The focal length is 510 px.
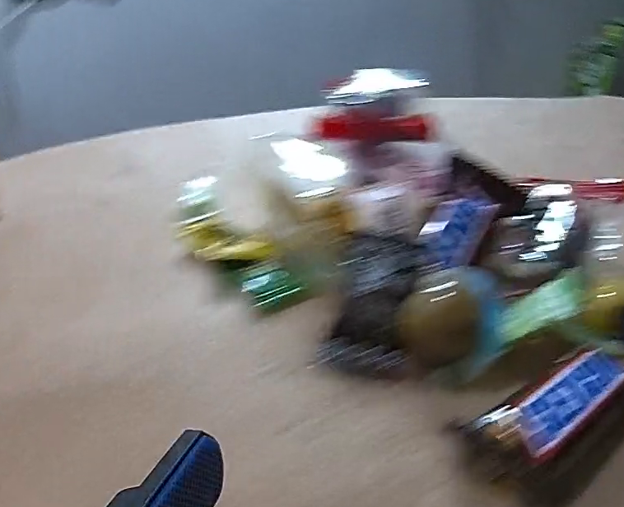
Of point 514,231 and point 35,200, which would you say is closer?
point 514,231

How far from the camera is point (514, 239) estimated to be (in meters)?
0.191

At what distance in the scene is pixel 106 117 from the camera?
0.755 metres

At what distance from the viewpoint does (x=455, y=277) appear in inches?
6.59

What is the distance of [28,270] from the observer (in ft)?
0.760

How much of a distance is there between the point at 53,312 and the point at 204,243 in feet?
0.254

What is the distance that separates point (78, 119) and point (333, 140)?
672mm

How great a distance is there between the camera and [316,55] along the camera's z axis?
2.614 ft

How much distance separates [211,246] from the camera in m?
0.228

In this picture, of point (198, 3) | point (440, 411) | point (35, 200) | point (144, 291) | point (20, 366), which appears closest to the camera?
point (440, 411)

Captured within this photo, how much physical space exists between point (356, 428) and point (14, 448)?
0.391ft

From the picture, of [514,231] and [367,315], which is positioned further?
[514,231]

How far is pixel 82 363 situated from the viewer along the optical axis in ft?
0.582

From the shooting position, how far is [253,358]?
0.178 meters

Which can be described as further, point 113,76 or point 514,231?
point 113,76

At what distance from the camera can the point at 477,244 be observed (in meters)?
0.184

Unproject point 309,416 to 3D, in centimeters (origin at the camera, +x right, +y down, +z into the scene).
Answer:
(-0.2, 5.1, 15.4)

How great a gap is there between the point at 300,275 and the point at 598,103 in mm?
445

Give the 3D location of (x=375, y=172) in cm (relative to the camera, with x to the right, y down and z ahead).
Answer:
(2.7, -3.5, 21.7)

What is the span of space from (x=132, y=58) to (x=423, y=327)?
0.728m

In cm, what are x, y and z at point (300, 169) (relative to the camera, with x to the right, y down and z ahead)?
(-0.5, -3.5, 21.4)

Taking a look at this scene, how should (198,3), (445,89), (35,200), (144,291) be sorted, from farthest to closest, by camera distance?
(445,89)
(198,3)
(35,200)
(144,291)

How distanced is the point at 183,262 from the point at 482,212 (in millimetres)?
135
